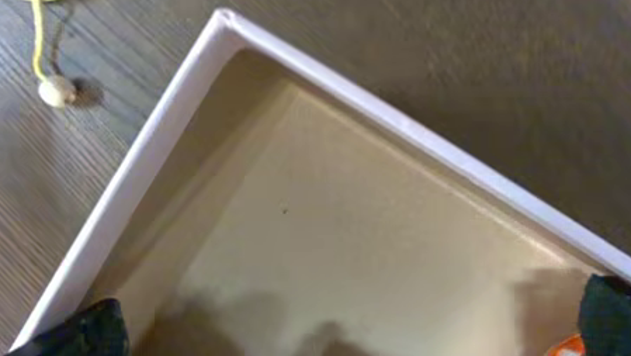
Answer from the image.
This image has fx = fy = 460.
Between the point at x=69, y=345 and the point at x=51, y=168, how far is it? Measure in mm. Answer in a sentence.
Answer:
The vector from the point at x=51, y=168 to the point at x=69, y=345 has a length of 125 mm.
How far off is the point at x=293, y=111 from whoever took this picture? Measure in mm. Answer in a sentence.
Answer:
Relative to the camera, the point at x=293, y=111 sits at a depth of 174 mm.
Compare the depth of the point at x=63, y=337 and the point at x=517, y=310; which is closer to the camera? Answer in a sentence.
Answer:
In this photo, of the point at x=63, y=337 and the point at x=517, y=310, the one closer to the camera is the point at x=63, y=337.
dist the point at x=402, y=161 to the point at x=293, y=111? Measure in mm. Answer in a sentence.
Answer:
The direct distance between the point at x=402, y=161 and the point at x=293, y=111 works out to 46 mm.
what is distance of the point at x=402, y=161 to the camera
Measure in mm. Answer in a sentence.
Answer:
The photo places the point at x=402, y=161 at a depth of 172 mm.
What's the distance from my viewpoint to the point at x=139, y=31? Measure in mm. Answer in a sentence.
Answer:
The point at x=139, y=31 is at a depth of 176 mm.
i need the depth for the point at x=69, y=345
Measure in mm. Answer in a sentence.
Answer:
Measured from the camera, the point at x=69, y=345 is 81 mm away.
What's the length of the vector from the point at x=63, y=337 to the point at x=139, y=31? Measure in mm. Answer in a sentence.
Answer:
The real-world distance between the point at x=63, y=337 and the point at x=139, y=31 is approximately 129 mm.
